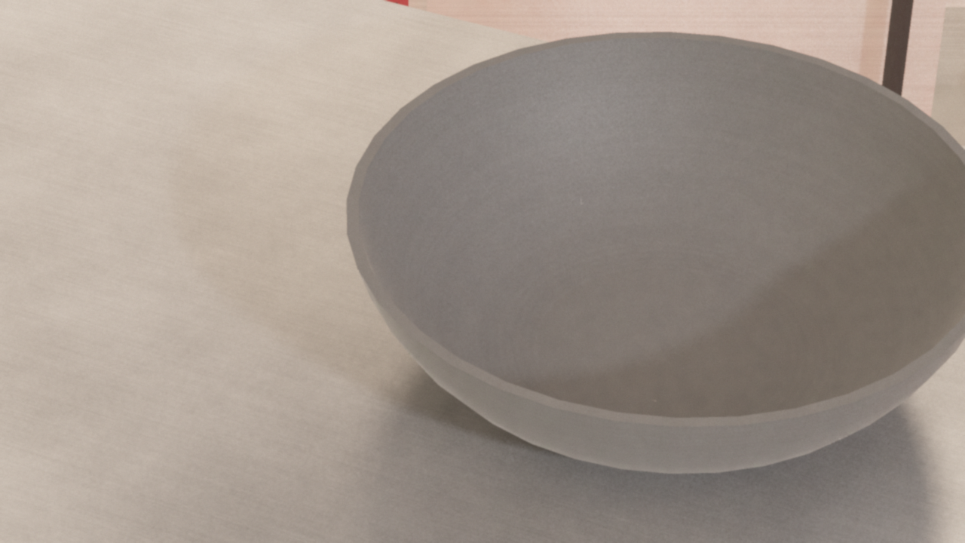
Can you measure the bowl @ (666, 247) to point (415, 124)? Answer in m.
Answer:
0.078 meters
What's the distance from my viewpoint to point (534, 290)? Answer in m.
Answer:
0.726 meters
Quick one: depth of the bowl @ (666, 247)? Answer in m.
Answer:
0.741 meters
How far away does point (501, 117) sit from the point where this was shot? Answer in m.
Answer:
0.737 meters
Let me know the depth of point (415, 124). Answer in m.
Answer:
0.717 meters
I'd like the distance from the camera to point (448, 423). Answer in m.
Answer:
0.691 meters
